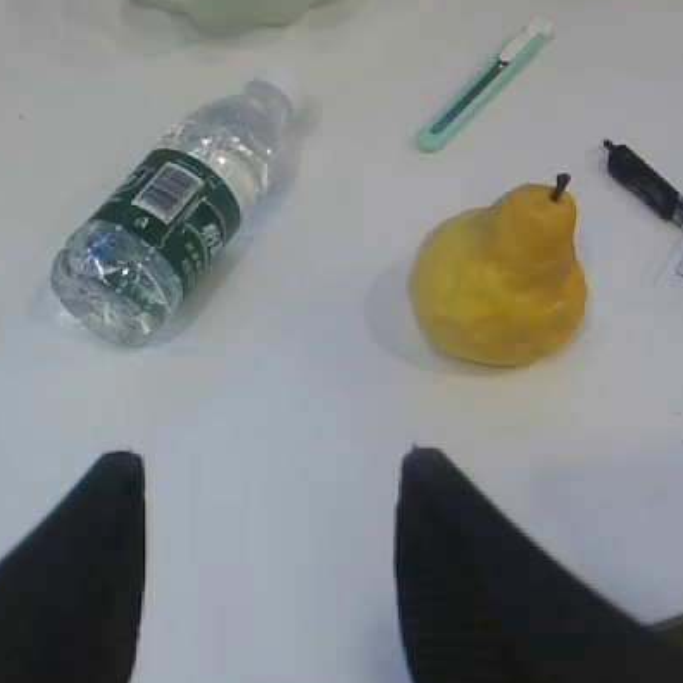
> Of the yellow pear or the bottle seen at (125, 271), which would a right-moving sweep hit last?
the yellow pear
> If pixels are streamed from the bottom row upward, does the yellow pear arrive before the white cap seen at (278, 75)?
yes
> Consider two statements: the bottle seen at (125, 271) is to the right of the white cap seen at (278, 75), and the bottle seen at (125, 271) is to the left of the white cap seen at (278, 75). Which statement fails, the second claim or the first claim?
the first claim
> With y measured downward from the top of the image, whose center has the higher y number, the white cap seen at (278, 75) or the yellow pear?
the yellow pear
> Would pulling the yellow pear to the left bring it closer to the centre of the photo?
yes
